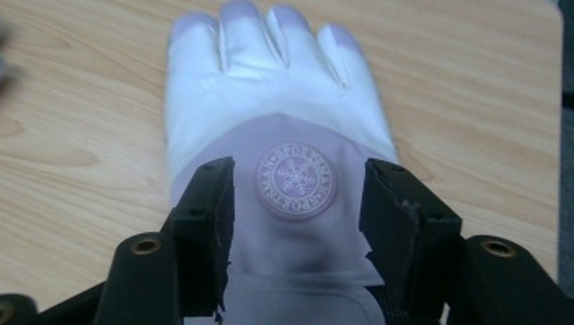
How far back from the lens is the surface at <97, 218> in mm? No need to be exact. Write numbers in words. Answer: One hundred sixty-three millimetres
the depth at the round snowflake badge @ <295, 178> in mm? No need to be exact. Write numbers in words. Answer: One hundred thirty-one millimetres
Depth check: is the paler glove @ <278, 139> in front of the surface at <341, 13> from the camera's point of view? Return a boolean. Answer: True
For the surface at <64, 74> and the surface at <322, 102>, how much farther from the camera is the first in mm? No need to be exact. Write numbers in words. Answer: Forty-four millimetres
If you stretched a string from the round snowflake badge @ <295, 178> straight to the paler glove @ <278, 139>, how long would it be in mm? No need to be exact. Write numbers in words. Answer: Eighteen millimetres
